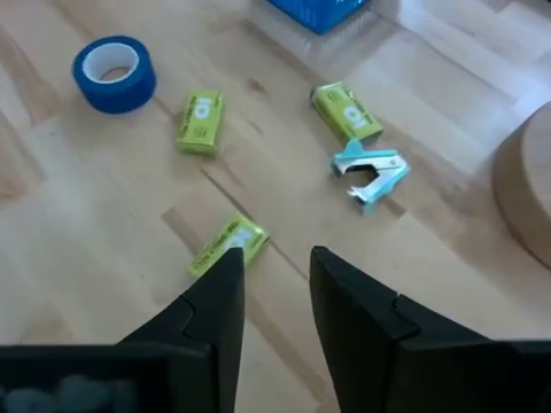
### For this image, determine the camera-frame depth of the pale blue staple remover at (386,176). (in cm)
Around 26cm.

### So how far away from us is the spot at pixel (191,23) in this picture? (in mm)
338mm, roughly.

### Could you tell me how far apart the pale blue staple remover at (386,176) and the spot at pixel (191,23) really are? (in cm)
roughly 23cm

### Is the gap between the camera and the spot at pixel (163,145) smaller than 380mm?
yes

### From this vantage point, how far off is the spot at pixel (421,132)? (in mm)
Roughly 300mm from the viewpoint.

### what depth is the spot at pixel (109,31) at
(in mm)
Looks like 329mm.

